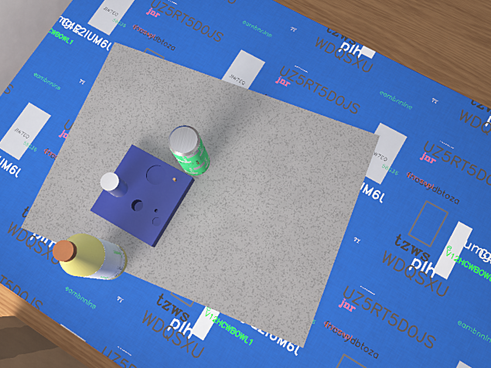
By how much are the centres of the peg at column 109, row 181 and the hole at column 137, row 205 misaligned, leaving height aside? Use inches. 2
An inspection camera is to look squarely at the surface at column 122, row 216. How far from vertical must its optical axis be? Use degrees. 0
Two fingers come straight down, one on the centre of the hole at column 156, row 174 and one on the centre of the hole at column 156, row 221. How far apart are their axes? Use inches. 3
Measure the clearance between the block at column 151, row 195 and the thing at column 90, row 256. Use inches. 1
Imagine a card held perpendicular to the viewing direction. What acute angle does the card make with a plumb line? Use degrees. 76
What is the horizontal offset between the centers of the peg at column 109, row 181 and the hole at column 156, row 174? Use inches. 3
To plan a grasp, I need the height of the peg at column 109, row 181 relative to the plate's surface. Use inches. 2
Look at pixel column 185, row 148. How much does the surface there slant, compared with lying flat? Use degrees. 1
